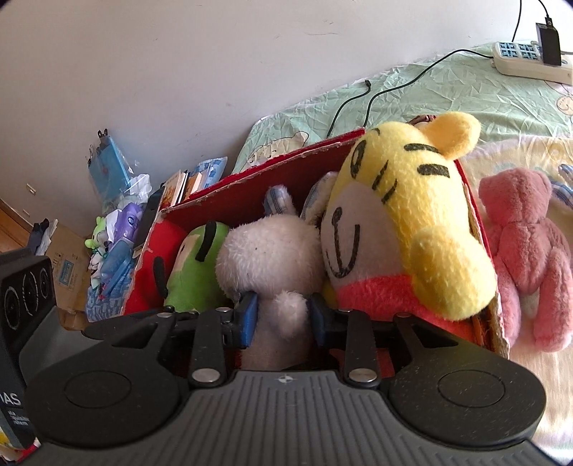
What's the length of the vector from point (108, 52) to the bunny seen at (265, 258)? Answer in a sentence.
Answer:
The real-world distance between point (108, 52) and the bunny seen at (265, 258) is approximately 73 cm.
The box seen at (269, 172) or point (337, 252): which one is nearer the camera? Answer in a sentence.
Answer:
Between point (337, 252) and the box seen at (269, 172), the nearer to the camera turns out to be point (337, 252).
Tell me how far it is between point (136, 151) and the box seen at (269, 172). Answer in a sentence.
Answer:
In the real scene, point (136, 151) and the box seen at (269, 172) are separated by 76 cm, point to point.
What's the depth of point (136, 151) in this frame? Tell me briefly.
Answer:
The camera sees point (136, 151) at a depth of 76 cm.
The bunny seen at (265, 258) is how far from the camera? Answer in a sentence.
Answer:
From the viewpoint of this photo, the bunny seen at (265, 258) is 15 cm away.
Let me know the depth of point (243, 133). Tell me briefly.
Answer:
Along the camera's viewing axis, point (243, 133) is 67 cm out.
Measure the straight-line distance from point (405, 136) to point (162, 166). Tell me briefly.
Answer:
The 3D distance between point (405, 136) and point (162, 166) comes to 86 cm.
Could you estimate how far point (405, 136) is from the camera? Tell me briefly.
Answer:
The distance from the camera to point (405, 136) is 11 cm.
